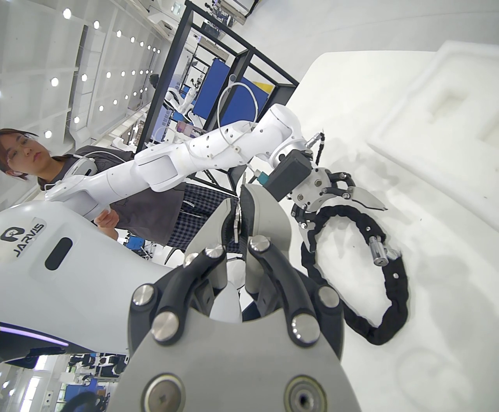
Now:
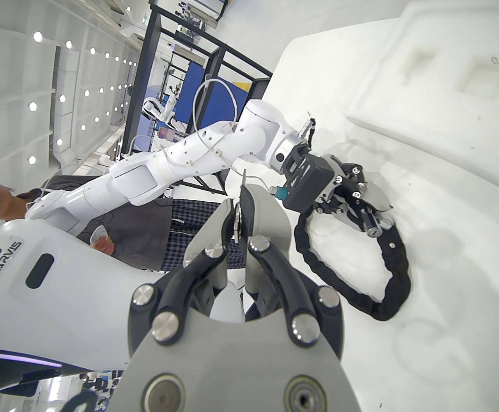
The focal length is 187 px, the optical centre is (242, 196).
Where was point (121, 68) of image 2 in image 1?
[145, 53]
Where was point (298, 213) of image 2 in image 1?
[306, 228]
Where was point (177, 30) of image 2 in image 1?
[204, 22]
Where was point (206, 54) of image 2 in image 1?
[233, 53]
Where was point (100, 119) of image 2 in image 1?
[118, 102]
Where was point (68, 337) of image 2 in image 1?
[77, 319]
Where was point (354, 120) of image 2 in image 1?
[375, 148]
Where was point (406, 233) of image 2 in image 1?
[411, 265]
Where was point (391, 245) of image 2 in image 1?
[395, 275]
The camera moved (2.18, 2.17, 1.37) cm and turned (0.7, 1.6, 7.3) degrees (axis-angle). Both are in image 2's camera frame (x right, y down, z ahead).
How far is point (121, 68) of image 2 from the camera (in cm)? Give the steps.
In image 1: (145, 53)
Lens distortion: too large to triangulate
Depth ≈ 577.6 cm
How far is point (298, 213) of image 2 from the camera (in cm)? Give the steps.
In image 1: (306, 228)
Lens distortion: small
With the camera's turn undone = (306, 228) rotated by (-0.7, -1.6, -7.3) degrees = (304, 222)
Parallax in y = 222 − 213 = 9 px, too small to triangulate
Depth ≈ 43.8 cm
